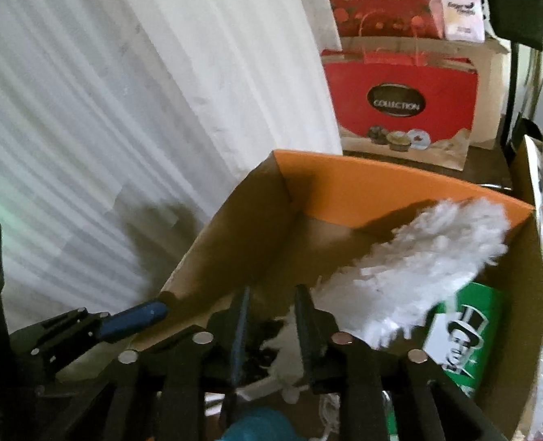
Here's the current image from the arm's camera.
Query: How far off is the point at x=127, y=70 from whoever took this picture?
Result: I'd estimate 19 cm.
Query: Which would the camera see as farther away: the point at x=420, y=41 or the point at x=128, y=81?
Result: It would be the point at x=420, y=41.
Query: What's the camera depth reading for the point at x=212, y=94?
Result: The point at x=212, y=94 sits about 21 cm away.
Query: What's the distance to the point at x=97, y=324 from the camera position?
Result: Close to 13 cm.
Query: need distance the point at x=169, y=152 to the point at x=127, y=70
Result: It's about 12 cm.
